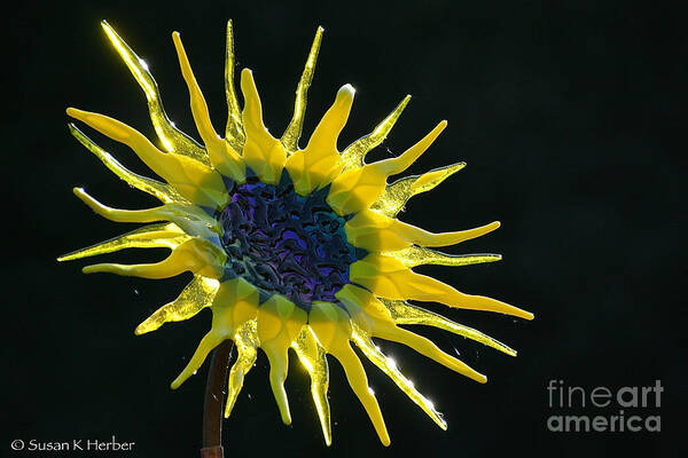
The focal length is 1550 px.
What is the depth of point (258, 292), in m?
0.888
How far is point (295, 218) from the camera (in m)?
0.921
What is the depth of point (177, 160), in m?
0.888
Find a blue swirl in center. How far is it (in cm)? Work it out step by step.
Position in the image: (286, 242)
Edge pixels: (227, 187), (344, 284)
Span in the image = sqrt((344 - 227)^2 + (284 - 187)^2) = 152 px
True span ≈ 9.0 cm
Distance = focal length * true span / span in the image = 1550 * 9.0 / 152 = 91.8 cm
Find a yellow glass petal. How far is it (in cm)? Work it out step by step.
Position in the image: (419, 286)
Edge pixels: (350, 268), (531, 318)
Span in the image = sqrt((531 - 350)^2 + (318 - 268)^2) = 188 px
True span ≈ 11.3 cm
Distance = focal length * true span / span in the image = 1550 * 11.3 / 188 = 93.2 cm
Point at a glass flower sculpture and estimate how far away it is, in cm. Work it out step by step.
Position in the image: (286, 238)
Edge pixels: (72, 108), (485, 379)
Span in the image = sqrt((485 - 72)^2 + (379 - 108)^2) = 494 px
True span ≈ 29.1 cm
Distance = focal length * true span / span in the image = 1550 * 29.1 / 494 = 91.3 cm
